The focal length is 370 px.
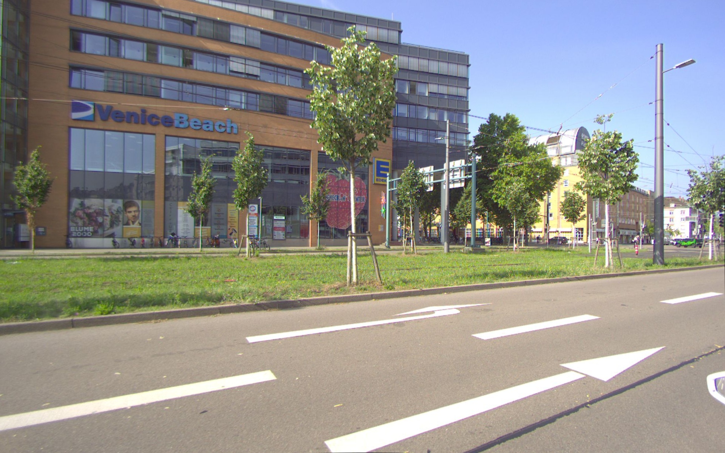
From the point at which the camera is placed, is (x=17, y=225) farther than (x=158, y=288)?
Yes

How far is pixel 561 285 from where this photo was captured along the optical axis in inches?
383

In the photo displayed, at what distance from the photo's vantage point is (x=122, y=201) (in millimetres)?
34559

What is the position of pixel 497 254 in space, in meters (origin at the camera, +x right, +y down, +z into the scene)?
(8.91, 1.64, 25.06)

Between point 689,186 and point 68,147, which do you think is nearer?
point 689,186

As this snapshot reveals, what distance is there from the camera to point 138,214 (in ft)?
115

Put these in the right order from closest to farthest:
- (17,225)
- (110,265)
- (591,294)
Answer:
1. (591,294)
2. (110,265)
3. (17,225)

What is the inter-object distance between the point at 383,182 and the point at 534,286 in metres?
37.6

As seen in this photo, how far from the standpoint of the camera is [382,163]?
4612cm

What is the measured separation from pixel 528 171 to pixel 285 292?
54053 millimetres

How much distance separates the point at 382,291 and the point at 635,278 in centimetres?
884

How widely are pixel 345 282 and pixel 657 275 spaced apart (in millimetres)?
11136

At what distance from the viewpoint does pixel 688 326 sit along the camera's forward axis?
19.4 feet

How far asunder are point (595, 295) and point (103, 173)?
3954cm

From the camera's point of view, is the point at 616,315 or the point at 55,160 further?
the point at 55,160

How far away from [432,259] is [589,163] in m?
8.11

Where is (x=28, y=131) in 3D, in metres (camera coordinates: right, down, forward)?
(-29.21, -8.14, 32.20)

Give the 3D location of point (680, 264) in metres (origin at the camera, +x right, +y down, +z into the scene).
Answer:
(13.41, 1.45, 15.82)

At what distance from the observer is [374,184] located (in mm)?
45711

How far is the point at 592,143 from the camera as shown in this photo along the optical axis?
49.1 ft

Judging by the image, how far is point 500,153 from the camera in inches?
2207

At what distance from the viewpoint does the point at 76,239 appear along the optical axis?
33.7m

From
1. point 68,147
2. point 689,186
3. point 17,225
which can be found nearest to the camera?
point 689,186
